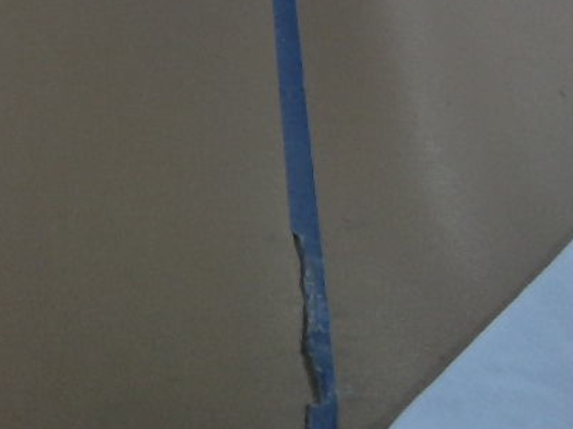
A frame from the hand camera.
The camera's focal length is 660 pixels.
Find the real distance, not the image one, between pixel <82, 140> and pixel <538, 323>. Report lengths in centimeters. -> 16.4
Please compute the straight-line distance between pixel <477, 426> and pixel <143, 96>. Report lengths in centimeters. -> 15.7
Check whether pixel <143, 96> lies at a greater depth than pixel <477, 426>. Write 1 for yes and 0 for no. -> 1
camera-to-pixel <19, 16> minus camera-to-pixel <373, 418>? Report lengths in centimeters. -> 5.6
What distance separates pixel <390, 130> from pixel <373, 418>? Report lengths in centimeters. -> 11.3
